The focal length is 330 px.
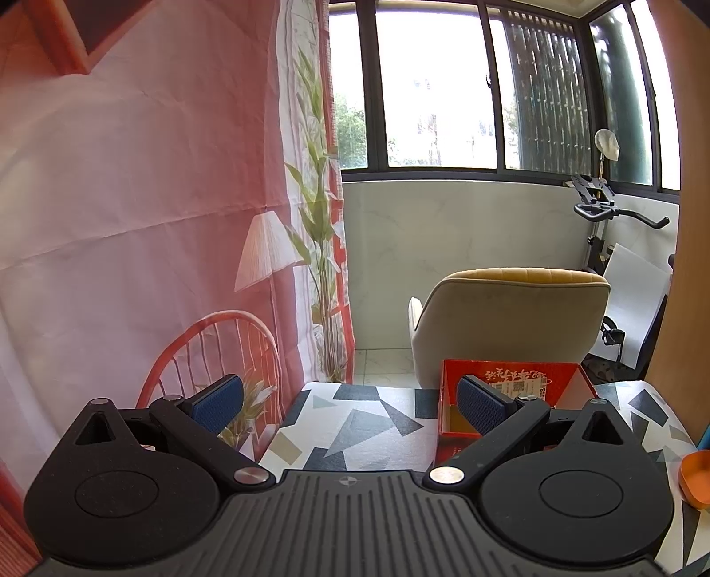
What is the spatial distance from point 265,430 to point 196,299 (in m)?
0.340

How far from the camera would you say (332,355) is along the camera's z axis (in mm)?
1020

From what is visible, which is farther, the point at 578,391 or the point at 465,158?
the point at 465,158

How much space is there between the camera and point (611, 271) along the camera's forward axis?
3.962ft

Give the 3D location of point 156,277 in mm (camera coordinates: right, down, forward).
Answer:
(-233, -27, 354)

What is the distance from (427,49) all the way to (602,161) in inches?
51.13

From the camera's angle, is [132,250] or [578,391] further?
[578,391]

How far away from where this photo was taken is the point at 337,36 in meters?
1.591

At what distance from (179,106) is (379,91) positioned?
5.607 ft

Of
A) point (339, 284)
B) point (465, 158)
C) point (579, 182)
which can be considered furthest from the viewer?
point (465, 158)

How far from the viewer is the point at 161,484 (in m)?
0.051

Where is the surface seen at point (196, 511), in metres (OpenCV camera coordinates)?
(-0.028, 0.038, 0.046)

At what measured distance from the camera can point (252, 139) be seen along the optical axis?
1.755 ft

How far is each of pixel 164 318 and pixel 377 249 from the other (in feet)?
5.251

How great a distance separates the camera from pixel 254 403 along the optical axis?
23.07 inches

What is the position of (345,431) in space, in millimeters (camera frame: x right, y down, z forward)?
(-8, 276, 658)

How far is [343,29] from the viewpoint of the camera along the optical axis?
5.150 ft

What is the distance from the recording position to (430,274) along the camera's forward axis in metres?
1.907

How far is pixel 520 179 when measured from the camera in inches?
68.39

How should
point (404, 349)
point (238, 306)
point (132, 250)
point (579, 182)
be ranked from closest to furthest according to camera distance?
point (132, 250) → point (238, 306) → point (579, 182) → point (404, 349)

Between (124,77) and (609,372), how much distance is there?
2.077 metres

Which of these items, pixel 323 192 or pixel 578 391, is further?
pixel 323 192

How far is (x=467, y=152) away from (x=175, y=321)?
1.905 m
